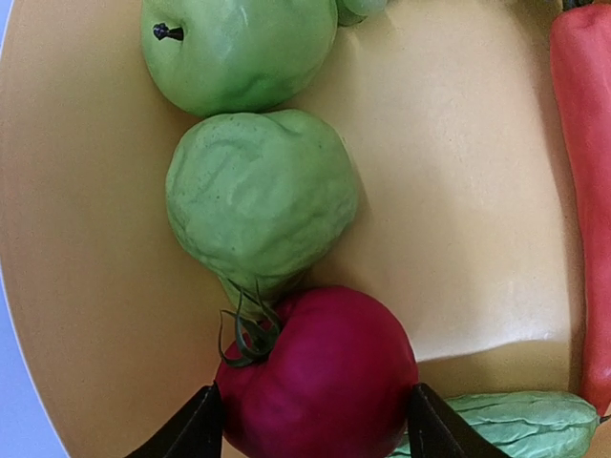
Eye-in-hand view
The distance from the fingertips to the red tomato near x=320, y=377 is 2.2 cm.
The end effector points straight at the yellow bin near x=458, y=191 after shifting 5.9 cm to the right and 5.3 cm up.
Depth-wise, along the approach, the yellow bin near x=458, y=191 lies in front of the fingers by 5.6 cm.
